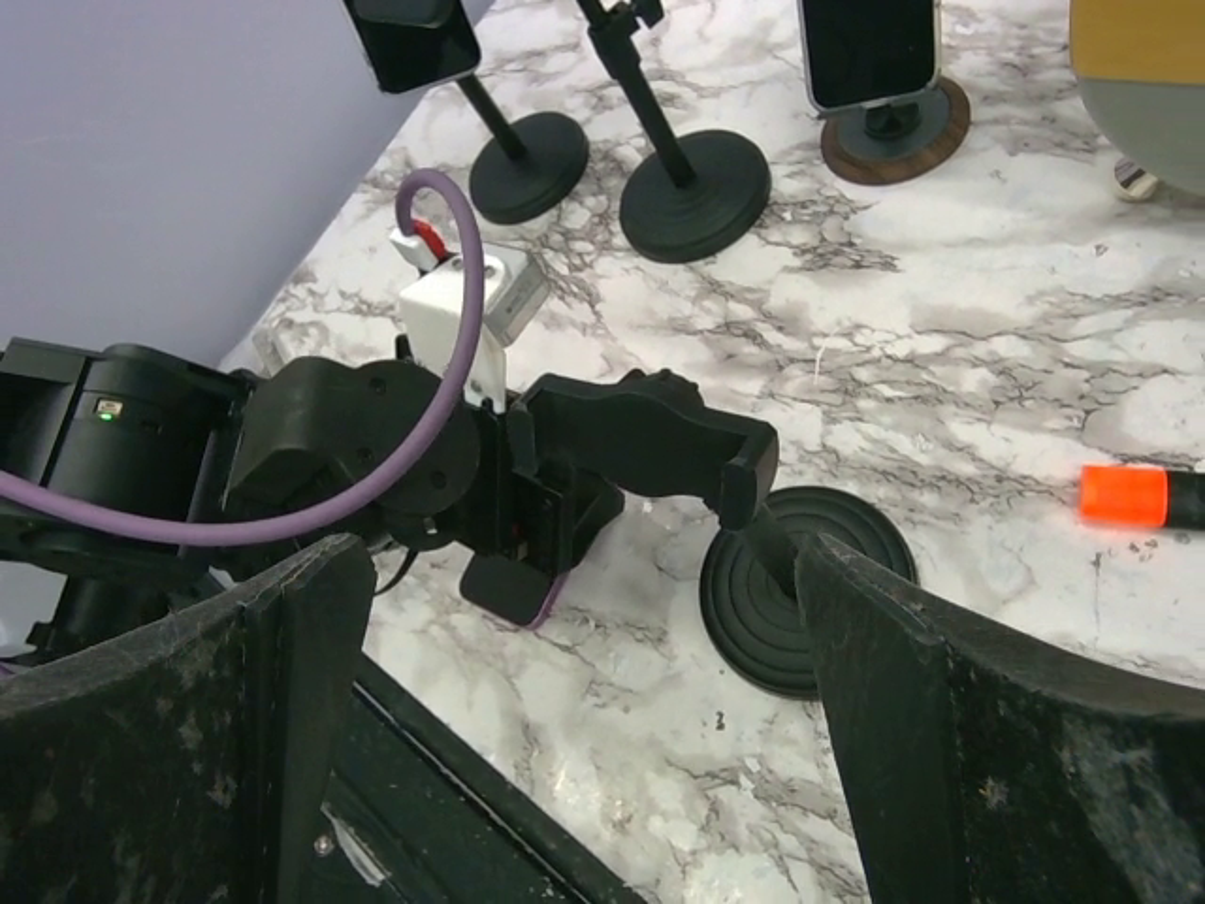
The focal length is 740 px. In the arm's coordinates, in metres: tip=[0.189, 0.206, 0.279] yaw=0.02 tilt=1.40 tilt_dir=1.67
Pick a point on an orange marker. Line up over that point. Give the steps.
Orange marker: pixel (1140, 498)
Spot straight below the gripper: (821, 740)
Gap right in the image ≈ 0.160 m
Gap up in the image ≈ 0.089 m
Image right, in the arm's axes = (cos(yaw), sin(yaw)) = (cos(0.02), sin(0.02)) = (1.000, 0.020)
Image up, in the arm's axes = (-sin(yaw), cos(yaw)) = (-0.020, 1.000)
Move = gap right × image right + gap up × image up = 0.160 × (1.000, 0.020) + 0.089 × (-0.020, 1.000) = (0.158, 0.092) m
New position = tip + move = (0.189, 0.206) + (0.158, 0.092) = (0.347, 0.298) m
Length of the move = √(0.158² + 0.092²) = 0.183 m
Lined up already (within 0.02 m)? 0.183 ≥ 0.02, so no
